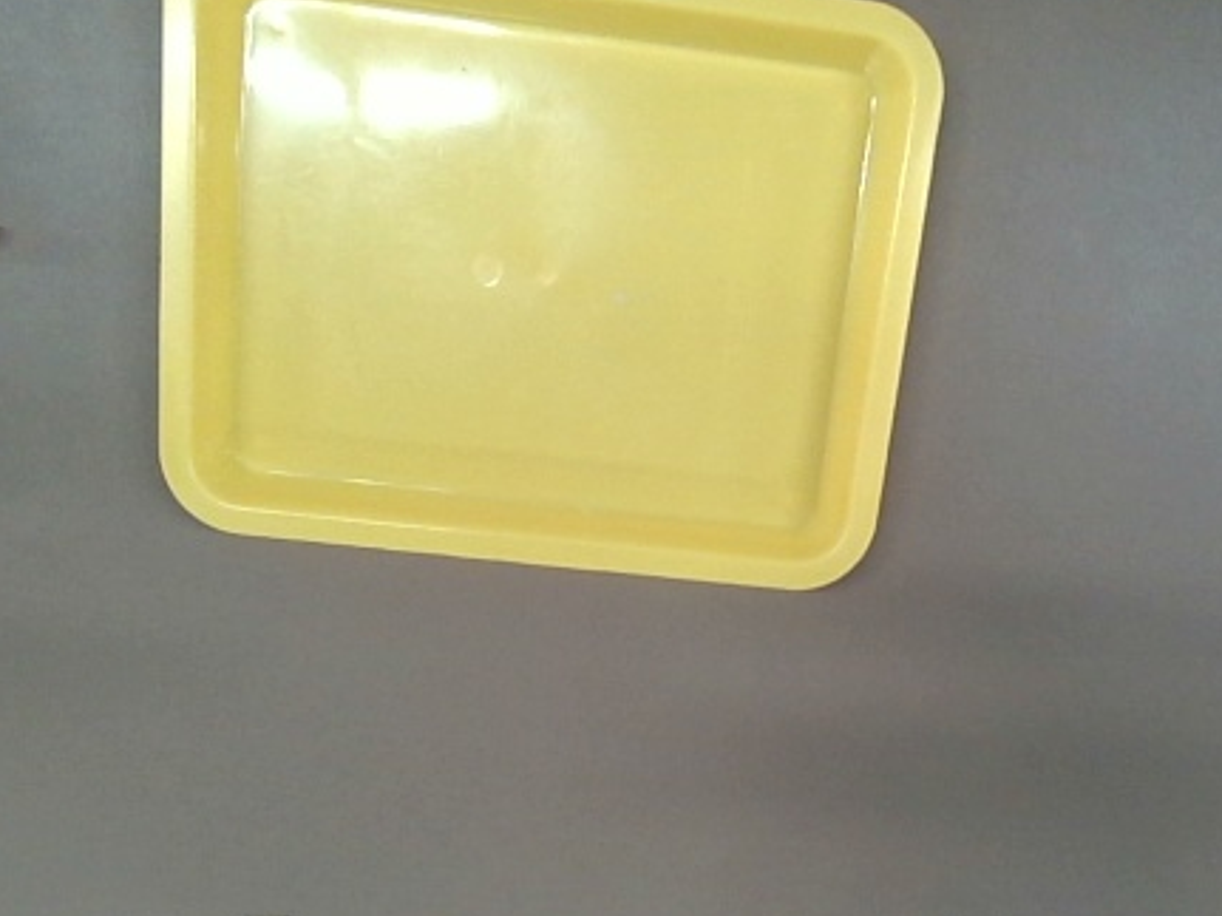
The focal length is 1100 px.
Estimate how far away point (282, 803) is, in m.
0.565
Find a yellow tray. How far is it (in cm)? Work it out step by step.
Position in the image: (540, 248)
Edge pixels: (162, 210), (906, 315)
Span in the image = √((906 - 162)² + (315 - 210)²) = 751 px
Actual span ≈ 33.6 cm
Distance from the camera = focal length × actual span / span in the image = 1100 × 33.6 / 751 = 49.2 cm
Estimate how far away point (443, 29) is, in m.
0.489
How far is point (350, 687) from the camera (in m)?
0.554
